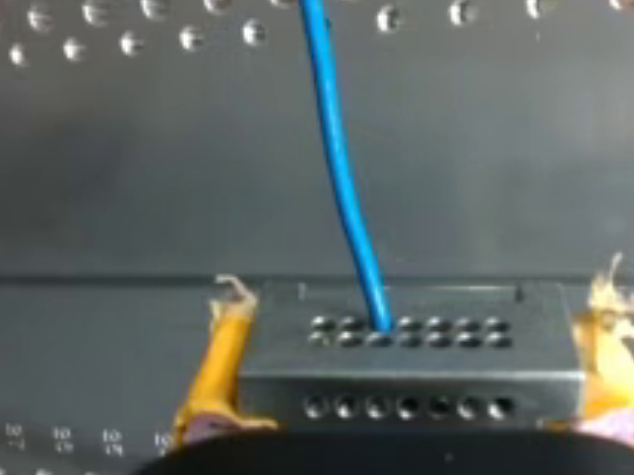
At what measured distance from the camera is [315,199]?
0.850ft

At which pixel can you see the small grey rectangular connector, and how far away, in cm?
[434,382], 10.9 cm

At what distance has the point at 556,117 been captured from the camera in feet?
0.743

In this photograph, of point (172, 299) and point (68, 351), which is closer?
point (172, 299)

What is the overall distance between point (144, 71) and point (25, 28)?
42 millimetres

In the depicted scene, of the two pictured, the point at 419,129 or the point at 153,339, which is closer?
the point at 419,129

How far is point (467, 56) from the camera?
23.3 cm

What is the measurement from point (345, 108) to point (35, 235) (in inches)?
4.58

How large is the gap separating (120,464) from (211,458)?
23.7 cm

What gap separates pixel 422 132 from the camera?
0.242 m

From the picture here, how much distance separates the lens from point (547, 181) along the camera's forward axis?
23.1 centimetres

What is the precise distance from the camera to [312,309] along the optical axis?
0.414 feet

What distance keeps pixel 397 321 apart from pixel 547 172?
0.123 metres

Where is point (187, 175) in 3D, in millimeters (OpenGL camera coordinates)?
(-38, 18, -275)

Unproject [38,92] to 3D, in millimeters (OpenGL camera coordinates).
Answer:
(-84, 44, -290)

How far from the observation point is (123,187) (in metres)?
0.285

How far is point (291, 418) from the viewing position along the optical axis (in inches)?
4.53

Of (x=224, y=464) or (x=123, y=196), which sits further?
(x=123, y=196)
